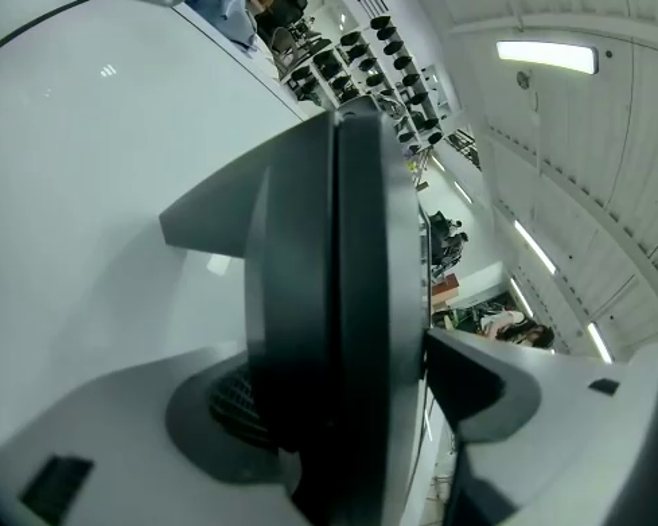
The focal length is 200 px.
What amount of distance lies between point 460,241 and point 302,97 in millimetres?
3089

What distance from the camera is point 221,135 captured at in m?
0.16

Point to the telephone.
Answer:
(333, 338)

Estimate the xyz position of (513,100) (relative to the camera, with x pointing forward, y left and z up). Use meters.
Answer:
(1.530, -2.402, 2.140)

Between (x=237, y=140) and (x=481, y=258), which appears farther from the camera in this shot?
(x=481, y=258)

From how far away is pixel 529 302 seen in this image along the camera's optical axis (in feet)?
13.55

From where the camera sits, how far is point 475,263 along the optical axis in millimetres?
4744

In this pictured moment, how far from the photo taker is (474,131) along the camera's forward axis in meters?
2.69

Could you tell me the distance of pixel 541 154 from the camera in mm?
1590

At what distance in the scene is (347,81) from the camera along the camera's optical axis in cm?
190.6

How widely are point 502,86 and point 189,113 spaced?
3.59m

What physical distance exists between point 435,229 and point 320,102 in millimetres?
2107

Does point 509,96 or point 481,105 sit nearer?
point 509,96

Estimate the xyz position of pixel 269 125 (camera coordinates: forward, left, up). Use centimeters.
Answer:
(22.4, 8.0, 17.1)

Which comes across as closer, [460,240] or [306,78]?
[306,78]

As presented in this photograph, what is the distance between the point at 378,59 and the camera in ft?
5.57

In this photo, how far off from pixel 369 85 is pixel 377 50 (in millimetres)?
507

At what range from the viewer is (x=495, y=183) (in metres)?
3.37
